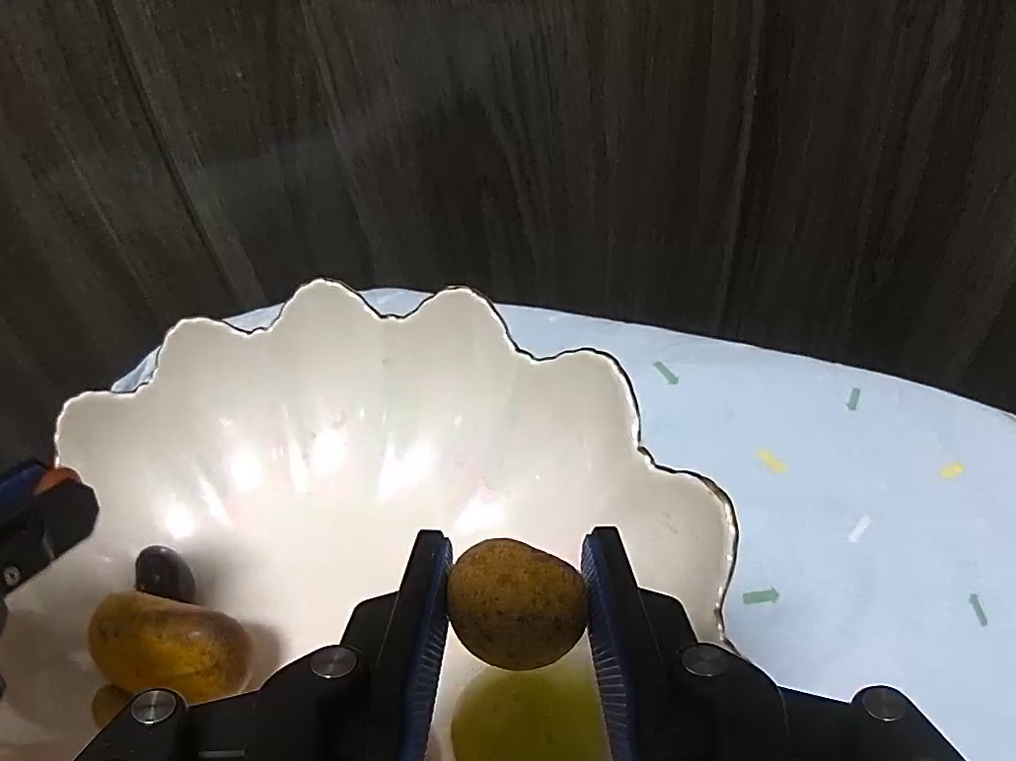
The brown fruit at (x=519, y=603) less wide than 0.06 metres?
Yes
Which one is more distant from the lens: the white dish at (x=329, y=419) or the brown fruit at (x=519, y=603)?
The white dish
Estimate how far the brown fruit at (x=519, y=603) lies from the white dish at (x=329, y=419) in the physical scene. [m]
0.169 metres
